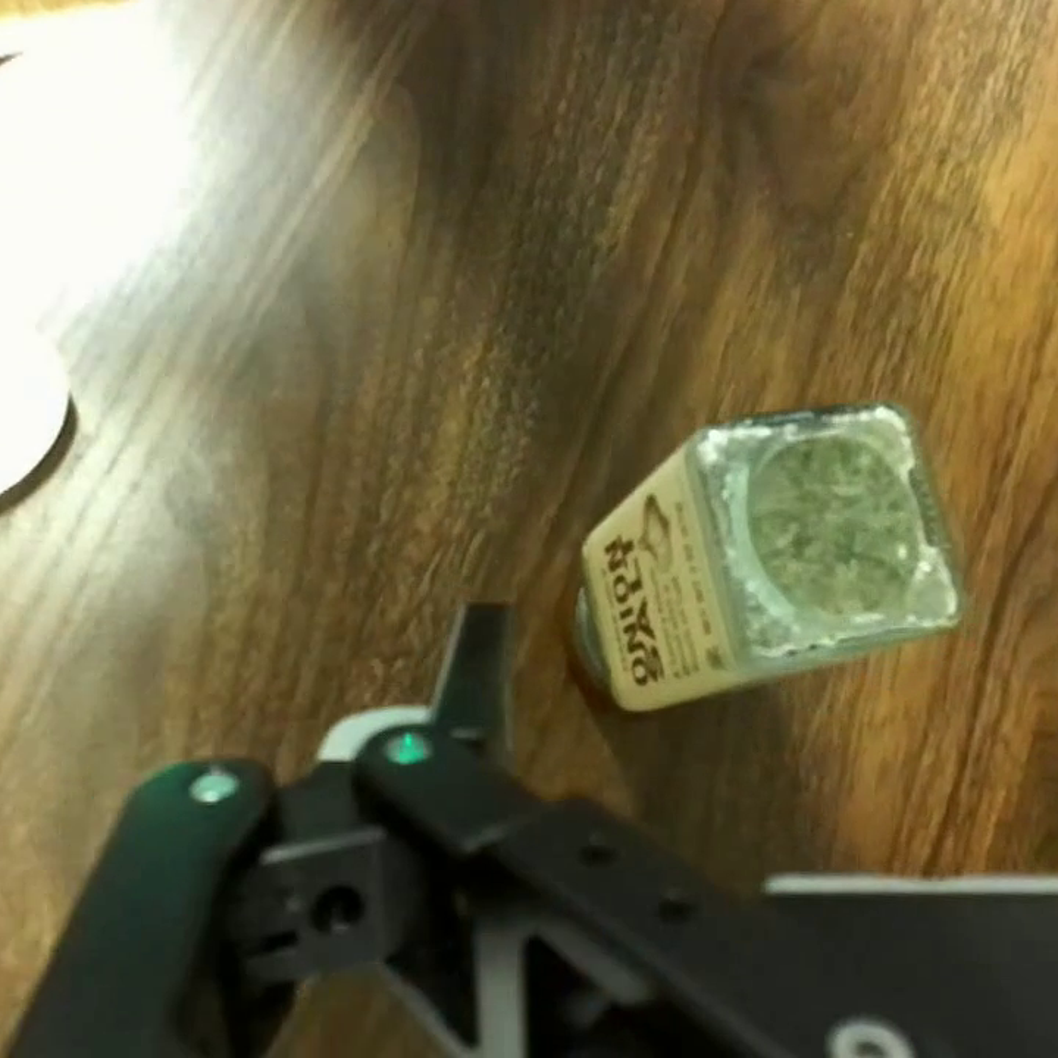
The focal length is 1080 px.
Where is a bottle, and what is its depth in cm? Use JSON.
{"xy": [767, 563], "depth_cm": 17.2}
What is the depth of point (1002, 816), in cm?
28.7
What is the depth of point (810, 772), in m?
0.276
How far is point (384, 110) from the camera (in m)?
0.291
